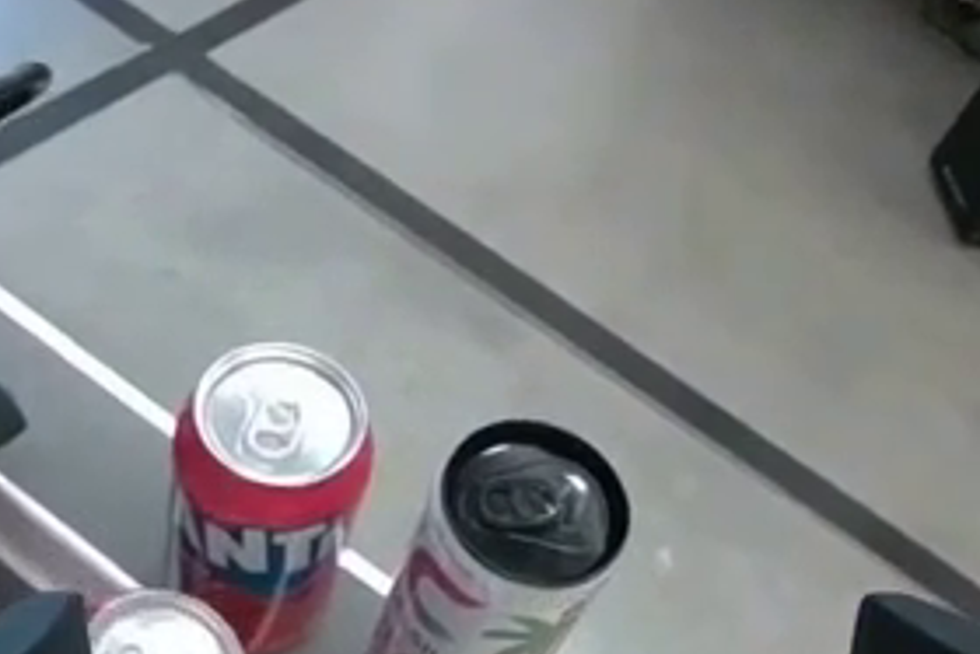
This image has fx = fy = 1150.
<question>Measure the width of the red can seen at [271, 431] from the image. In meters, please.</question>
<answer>Around 0.058 m across.</answer>
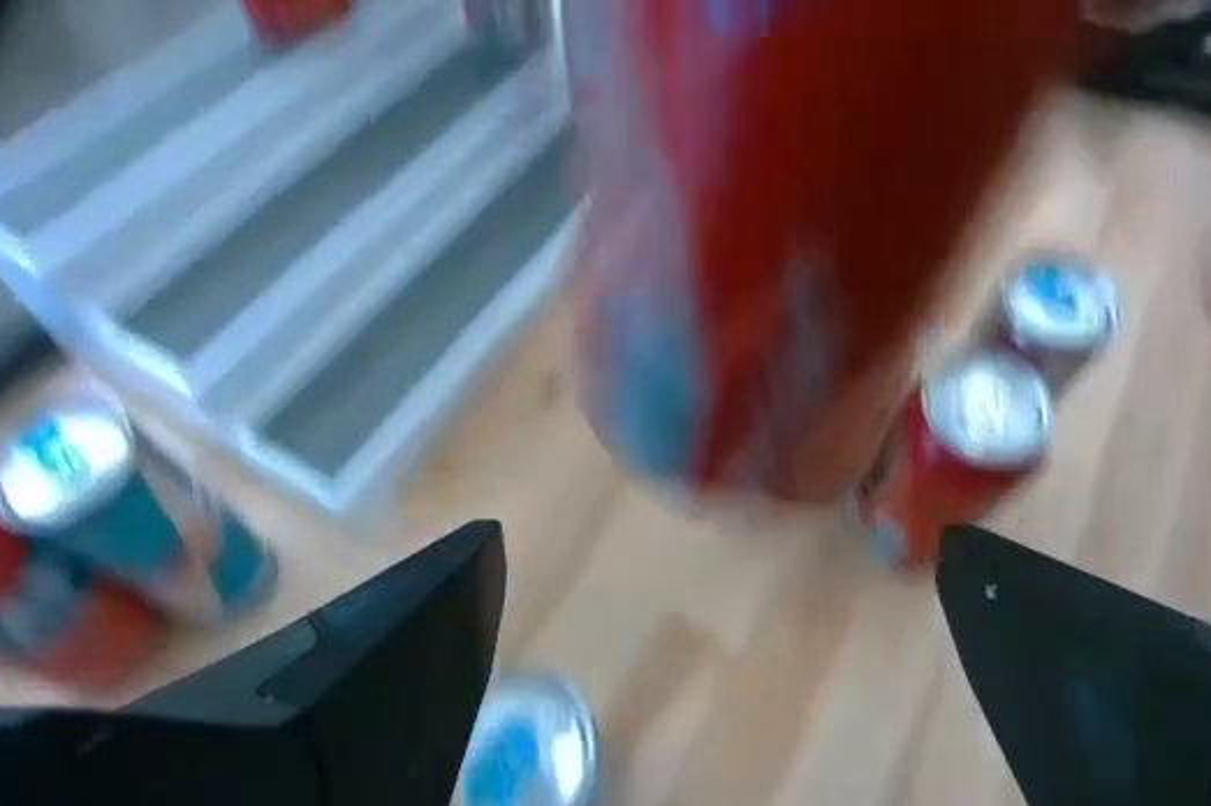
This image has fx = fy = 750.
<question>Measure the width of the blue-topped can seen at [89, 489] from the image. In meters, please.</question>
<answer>Around 0.051 m across.</answer>
